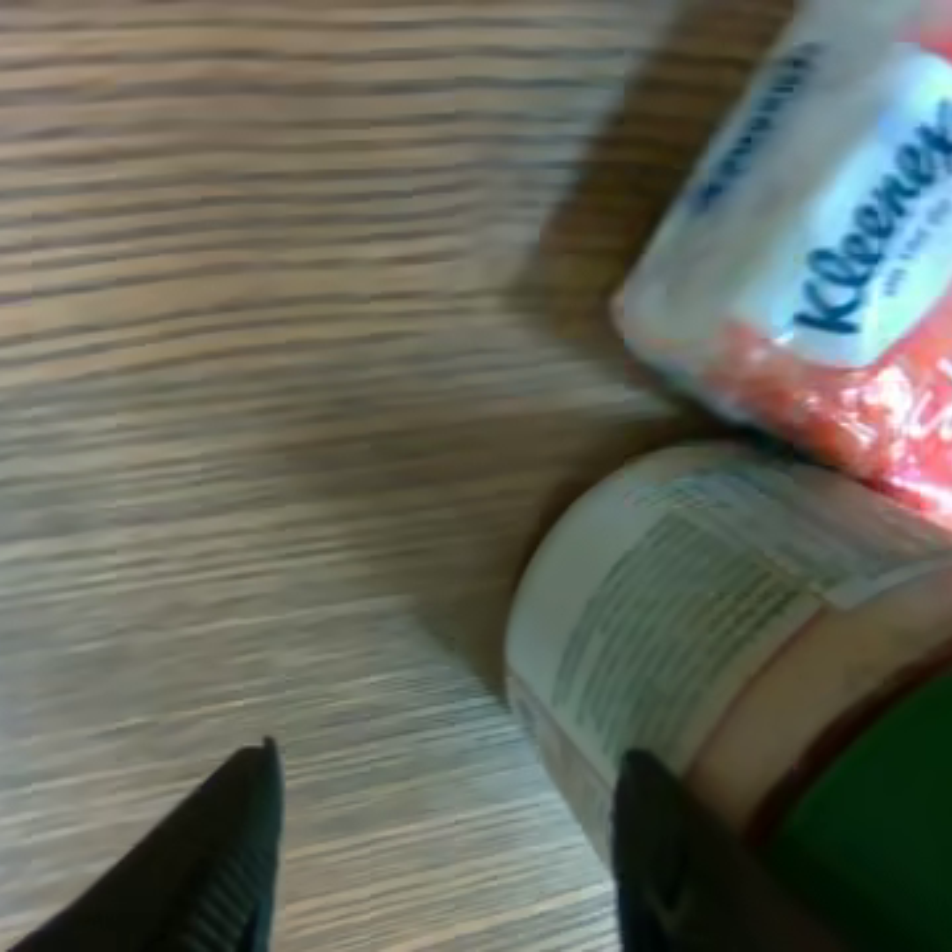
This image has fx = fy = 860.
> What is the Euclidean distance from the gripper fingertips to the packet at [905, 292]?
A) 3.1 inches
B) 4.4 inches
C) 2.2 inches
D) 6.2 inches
A
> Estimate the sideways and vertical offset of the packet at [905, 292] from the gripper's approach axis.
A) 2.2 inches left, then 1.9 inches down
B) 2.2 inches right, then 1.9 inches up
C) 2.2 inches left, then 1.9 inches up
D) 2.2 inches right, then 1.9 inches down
B
